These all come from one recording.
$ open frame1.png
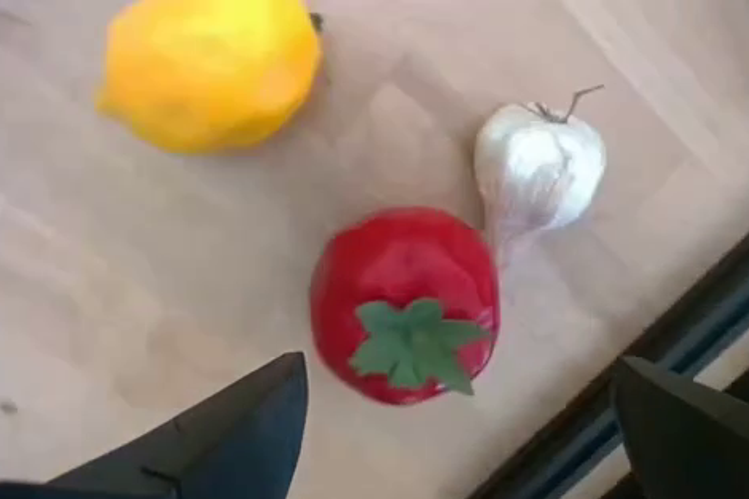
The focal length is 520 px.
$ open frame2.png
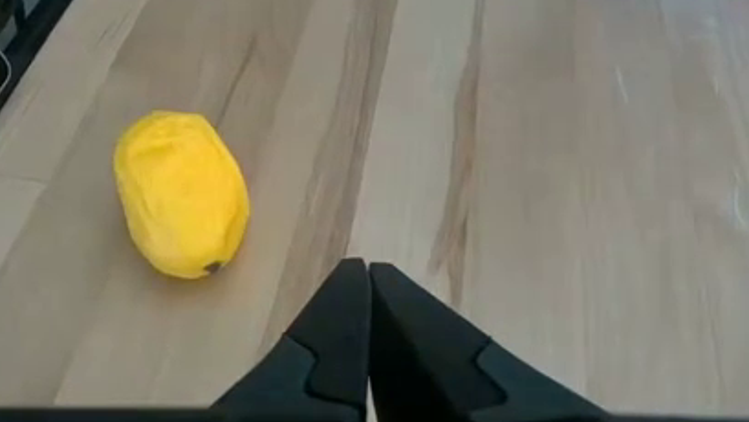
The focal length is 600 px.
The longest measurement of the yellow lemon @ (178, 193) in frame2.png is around 7 centimetres.
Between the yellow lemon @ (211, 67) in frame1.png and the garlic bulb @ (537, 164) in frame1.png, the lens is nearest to the yellow lemon.
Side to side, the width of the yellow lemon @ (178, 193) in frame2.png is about 5 centimetres.
